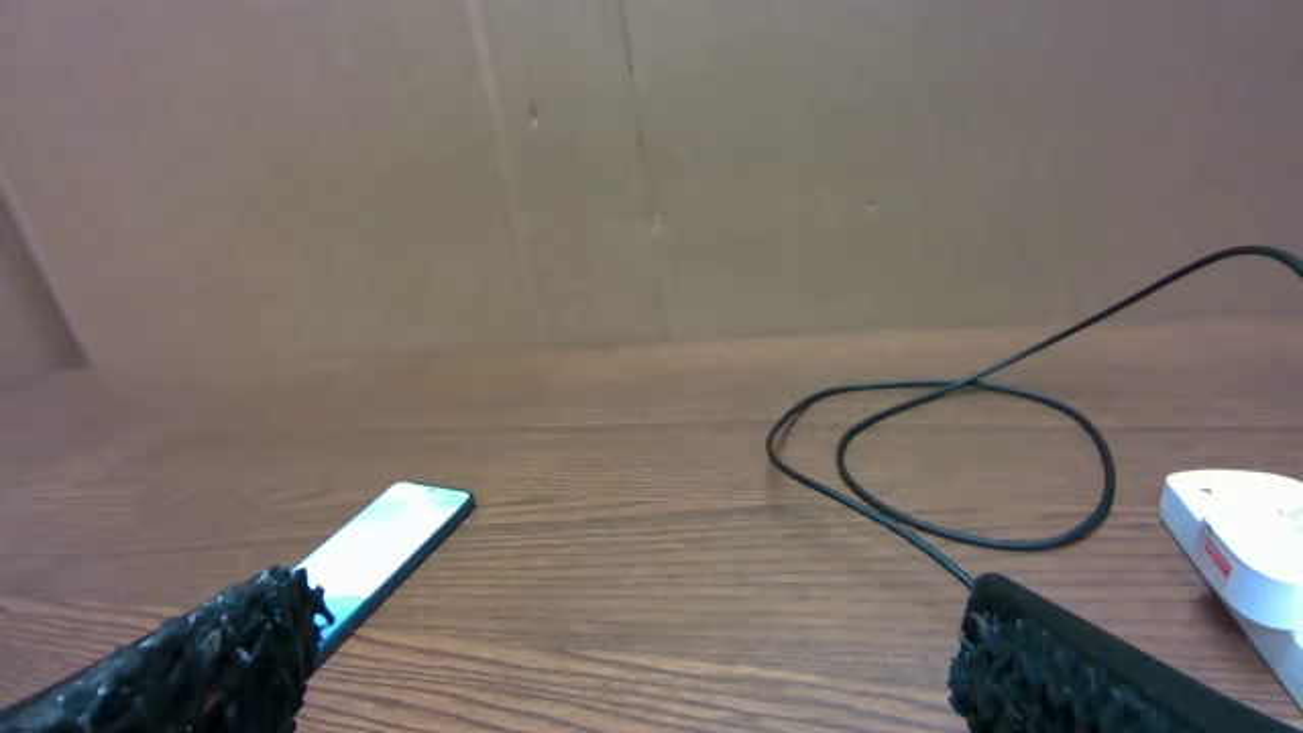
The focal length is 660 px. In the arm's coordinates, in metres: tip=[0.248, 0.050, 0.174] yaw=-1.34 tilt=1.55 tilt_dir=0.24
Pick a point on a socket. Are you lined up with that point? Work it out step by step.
Socket: pixel (1232, 518)
Spot straight below the gripper: below the image
Offset right in the image ≈ 0.228 m
Offset up in the image ≈ 0.153 m
Image right, in the arm's axes = (cos(yaw), sin(yaw)) = (cos(-1.34), sin(-1.34)) = (0.229, -0.973)
Image up, in the arm's axes = (-sin(yaw), cos(yaw)) = (0.973, 0.229)
Move = offset right × image right + offset up × image up = 0.228 × (0.229, -0.973) + 0.153 × (0.973, 0.229) = (0.201, -0.187) m
Target = tip + move = (0.248, 0.050) + (0.201, -0.187) = (0.449, -0.137) m
Distance to move = √(0.201² + (-0.187)²) = 0.275 m
Lined up (within 0.02 m)? 0.275 ≥ 0.02, so no
